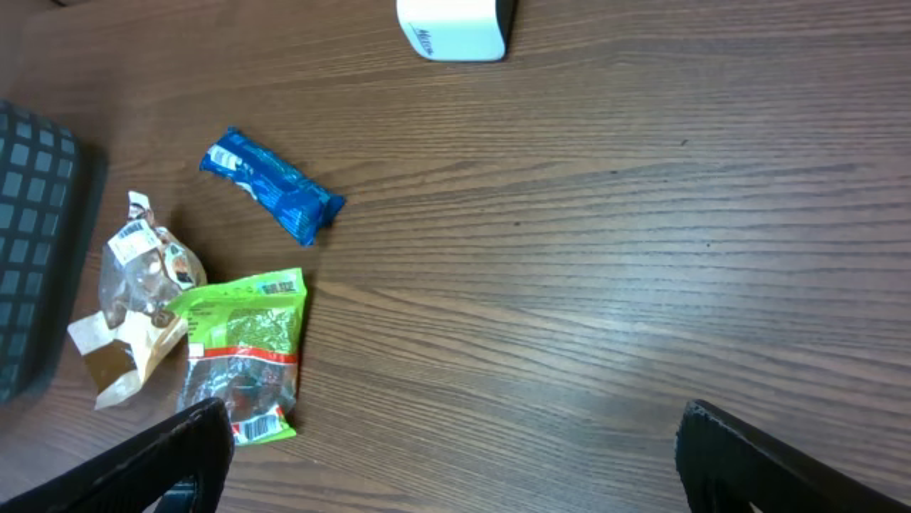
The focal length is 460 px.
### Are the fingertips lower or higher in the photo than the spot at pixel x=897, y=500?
Higher.

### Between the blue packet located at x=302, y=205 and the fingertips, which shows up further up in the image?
The blue packet located at x=302, y=205.

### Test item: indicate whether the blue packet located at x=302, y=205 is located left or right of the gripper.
Left.

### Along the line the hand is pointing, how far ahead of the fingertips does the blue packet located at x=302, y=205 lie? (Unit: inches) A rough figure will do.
Approximately 13 inches.

